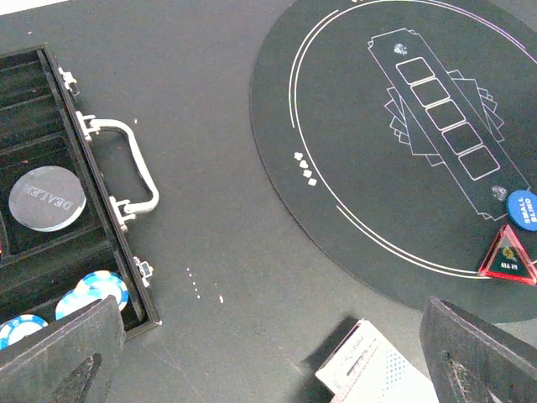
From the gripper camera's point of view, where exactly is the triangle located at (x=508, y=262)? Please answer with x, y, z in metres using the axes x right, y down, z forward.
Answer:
(0.253, 0.062, 0.345)
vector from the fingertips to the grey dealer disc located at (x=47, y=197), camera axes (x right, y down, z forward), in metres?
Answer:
(-0.199, -0.039, 0.195)
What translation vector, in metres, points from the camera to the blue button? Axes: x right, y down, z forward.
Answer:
(0.290, -0.003, 0.375)
